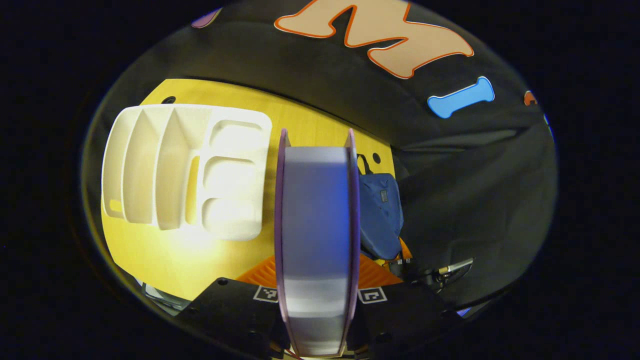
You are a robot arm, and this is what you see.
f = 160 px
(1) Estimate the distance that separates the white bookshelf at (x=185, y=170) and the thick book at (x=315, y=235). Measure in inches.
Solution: The 3D distance between the white bookshelf at (x=185, y=170) and the thick book at (x=315, y=235) comes to 15.9 in.
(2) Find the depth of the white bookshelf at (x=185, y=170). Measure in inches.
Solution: Seen from the camera, the white bookshelf at (x=185, y=170) lies at a depth of 11.4 in.
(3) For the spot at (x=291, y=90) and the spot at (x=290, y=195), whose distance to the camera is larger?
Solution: Of the spot at (x=291, y=90) and the spot at (x=290, y=195), the one farther from the camera is the spot at (x=291, y=90).
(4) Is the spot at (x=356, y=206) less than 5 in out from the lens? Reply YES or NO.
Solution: YES
